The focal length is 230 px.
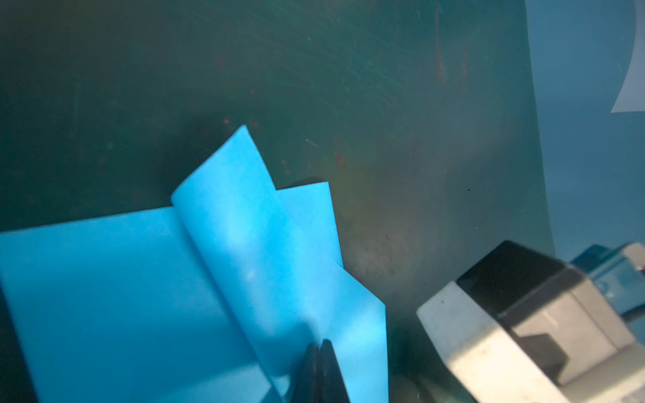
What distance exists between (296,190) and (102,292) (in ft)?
0.21

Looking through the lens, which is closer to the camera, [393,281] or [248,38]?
[248,38]

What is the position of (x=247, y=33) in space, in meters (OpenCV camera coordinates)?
(-0.028, -0.062, 0.085)

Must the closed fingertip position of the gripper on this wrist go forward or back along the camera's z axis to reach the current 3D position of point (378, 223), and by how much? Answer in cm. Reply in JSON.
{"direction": "forward", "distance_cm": 3.0}

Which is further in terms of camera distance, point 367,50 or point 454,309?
point 367,50

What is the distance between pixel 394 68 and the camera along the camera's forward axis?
138 mm

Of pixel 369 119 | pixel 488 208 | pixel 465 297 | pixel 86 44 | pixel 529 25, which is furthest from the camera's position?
pixel 529 25

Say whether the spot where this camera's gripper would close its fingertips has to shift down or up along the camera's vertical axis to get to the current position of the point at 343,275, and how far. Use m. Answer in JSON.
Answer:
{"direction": "up", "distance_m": 0.022}

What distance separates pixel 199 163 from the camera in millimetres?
75

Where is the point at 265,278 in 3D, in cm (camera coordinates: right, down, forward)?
(-2.0, 2.3, 8.1)

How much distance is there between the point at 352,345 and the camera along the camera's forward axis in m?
0.11

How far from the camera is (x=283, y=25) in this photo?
3.72 inches

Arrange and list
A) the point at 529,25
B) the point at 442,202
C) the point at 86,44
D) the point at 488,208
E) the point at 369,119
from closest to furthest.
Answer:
1. the point at 86,44
2. the point at 369,119
3. the point at 442,202
4. the point at 488,208
5. the point at 529,25

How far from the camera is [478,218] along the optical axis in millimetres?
204

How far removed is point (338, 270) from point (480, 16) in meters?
0.28

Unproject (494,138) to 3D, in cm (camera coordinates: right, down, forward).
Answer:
(18.1, -6.9, 23.4)

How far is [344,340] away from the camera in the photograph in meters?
0.10

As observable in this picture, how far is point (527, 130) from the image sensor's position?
315mm

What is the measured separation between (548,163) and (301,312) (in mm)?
510

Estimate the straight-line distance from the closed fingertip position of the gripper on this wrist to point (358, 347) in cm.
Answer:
2.7

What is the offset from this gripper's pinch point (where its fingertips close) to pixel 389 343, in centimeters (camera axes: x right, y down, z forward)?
(4.0, 2.0, 3.3)

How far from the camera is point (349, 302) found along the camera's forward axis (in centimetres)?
10.6

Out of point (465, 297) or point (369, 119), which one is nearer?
point (465, 297)

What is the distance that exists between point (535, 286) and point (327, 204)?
0.243 feet

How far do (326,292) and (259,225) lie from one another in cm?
4.1

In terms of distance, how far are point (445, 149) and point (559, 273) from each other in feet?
0.42

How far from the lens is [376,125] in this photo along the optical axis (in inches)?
4.97
